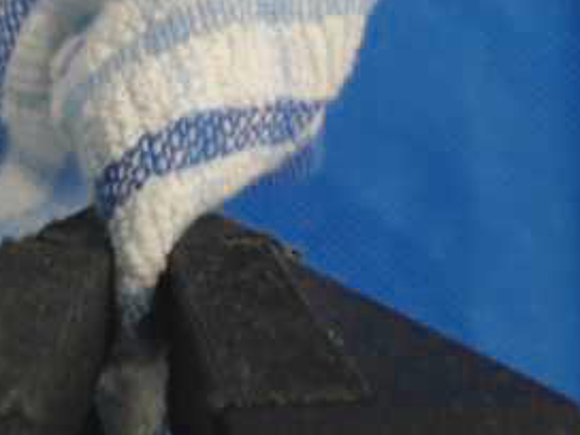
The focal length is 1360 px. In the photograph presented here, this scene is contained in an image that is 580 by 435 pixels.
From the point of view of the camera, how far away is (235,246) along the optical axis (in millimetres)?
134

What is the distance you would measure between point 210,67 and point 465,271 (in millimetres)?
94

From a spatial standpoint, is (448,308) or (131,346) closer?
(131,346)

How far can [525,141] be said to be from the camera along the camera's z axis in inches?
8.74

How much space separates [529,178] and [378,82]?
0.093ft

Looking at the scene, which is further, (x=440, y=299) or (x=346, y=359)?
(x=440, y=299)

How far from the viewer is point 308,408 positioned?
0.310 ft

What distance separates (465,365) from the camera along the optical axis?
0.103m

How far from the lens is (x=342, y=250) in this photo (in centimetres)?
21.4

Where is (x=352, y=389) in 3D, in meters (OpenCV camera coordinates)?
(0.004, 0.012, 0.097)

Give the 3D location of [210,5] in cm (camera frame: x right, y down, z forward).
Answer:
(-0.8, -2.1, 13.5)

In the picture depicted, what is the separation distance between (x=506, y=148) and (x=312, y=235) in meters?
0.035

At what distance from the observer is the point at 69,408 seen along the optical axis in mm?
108

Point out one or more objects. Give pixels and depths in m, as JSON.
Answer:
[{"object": "towel", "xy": [175, 99], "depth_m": 0.130}]

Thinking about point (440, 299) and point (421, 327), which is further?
point (440, 299)

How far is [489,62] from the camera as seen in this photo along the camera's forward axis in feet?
0.730

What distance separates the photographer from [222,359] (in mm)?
103
